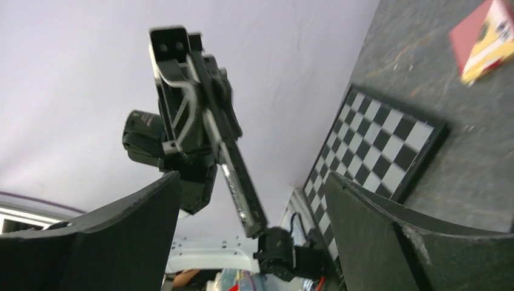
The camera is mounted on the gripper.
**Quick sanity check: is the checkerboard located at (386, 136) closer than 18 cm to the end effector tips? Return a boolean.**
False

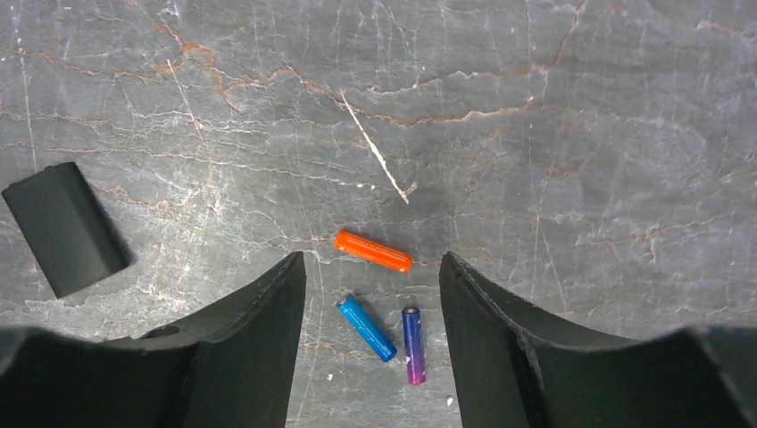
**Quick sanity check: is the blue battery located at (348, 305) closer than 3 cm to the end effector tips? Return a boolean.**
False

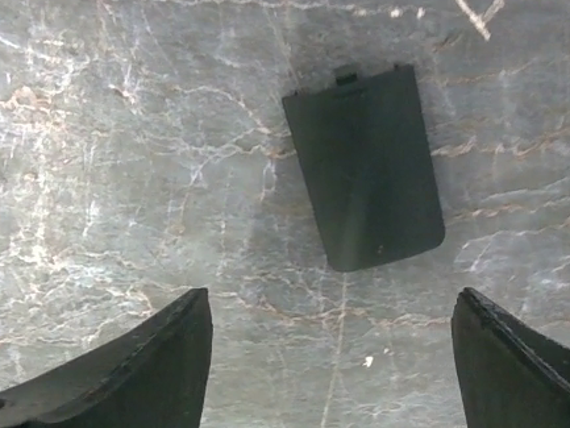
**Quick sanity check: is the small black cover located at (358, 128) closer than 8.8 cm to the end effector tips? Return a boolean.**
True

